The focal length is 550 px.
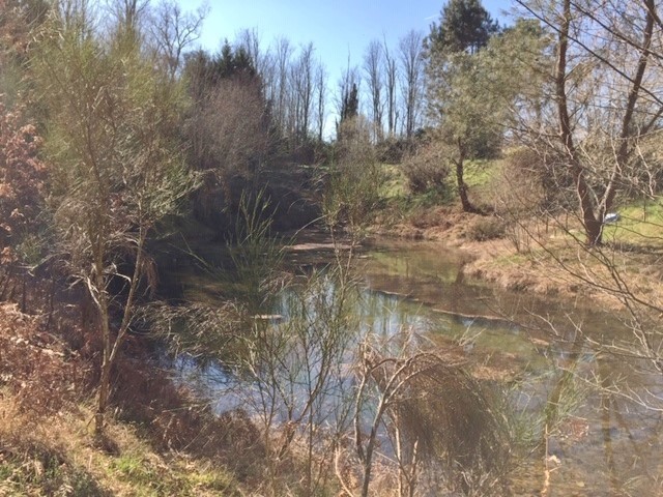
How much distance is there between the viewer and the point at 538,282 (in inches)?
690

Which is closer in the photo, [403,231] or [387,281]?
[387,281]

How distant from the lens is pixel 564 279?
3.28 meters

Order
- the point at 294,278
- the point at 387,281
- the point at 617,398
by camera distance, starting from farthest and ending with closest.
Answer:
the point at 387,281
the point at 617,398
the point at 294,278

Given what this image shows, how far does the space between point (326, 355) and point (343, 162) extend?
1.93 m

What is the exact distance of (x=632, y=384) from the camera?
30.8 feet

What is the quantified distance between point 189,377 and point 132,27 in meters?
4.22

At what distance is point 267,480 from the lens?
617 cm

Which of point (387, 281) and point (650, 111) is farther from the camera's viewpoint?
point (387, 281)

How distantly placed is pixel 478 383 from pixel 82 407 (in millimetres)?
4827

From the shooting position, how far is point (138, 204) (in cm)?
604

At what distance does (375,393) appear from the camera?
4891mm

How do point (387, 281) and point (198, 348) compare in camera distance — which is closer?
point (198, 348)

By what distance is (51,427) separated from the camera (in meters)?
5.23

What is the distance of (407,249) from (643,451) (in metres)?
20.9

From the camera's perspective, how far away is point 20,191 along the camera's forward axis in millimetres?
7137

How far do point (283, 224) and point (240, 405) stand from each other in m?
17.3

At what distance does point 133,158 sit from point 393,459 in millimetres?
4352

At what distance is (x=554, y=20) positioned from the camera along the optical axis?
2.69 meters

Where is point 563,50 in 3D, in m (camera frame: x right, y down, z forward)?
(2.02, -1.73, 4.84)

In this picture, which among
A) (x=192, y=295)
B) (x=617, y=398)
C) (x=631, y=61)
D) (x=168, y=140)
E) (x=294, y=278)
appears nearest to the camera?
(x=631, y=61)

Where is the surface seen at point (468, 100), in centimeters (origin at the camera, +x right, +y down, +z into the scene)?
(597, -642, 2412)

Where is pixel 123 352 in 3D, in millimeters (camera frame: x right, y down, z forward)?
(-3571, 1790, 9539)
